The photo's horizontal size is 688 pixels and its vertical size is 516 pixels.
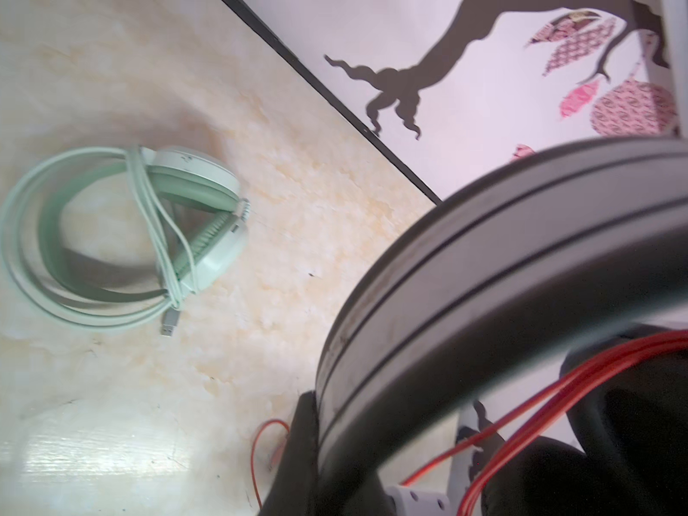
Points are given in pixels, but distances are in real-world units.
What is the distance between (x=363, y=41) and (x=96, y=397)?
586 mm

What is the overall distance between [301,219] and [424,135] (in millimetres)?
333

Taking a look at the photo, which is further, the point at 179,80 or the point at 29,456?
the point at 179,80

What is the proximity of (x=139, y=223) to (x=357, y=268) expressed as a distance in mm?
367

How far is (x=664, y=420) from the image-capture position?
13.4cm

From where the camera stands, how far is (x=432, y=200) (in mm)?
780

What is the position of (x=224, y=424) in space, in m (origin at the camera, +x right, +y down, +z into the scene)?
(-0.168, 0.215, 0.398)

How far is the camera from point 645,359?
12.9cm

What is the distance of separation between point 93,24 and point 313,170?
326 millimetres

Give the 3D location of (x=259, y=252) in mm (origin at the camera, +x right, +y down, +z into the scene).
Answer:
(-131, -9, 434)

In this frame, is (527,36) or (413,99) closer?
(527,36)

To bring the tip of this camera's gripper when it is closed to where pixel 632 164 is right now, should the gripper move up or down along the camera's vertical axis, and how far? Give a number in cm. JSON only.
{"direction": "up", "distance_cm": 6.2}

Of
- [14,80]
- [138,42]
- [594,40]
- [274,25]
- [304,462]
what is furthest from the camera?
[274,25]

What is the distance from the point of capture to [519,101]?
50.2 centimetres

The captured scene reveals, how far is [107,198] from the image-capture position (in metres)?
0.309

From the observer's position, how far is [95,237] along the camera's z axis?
302 millimetres

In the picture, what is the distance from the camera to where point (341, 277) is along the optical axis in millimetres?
542

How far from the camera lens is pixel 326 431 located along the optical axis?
67 mm

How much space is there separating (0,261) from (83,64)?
214 mm

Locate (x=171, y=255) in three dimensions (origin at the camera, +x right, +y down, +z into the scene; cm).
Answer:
(-18.2, -0.3, 29.0)

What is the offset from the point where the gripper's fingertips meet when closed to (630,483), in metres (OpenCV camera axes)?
(0.138, 0.049, 0.051)

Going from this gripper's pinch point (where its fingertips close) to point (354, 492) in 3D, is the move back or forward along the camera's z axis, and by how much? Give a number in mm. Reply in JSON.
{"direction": "back", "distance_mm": 35}

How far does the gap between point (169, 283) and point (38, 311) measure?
132mm

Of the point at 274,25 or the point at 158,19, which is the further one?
the point at 274,25

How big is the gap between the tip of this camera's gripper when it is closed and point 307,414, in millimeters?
16

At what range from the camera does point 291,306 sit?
471 millimetres

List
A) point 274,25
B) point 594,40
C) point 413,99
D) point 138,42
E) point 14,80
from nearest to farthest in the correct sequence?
point 14,80, point 138,42, point 594,40, point 274,25, point 413,99
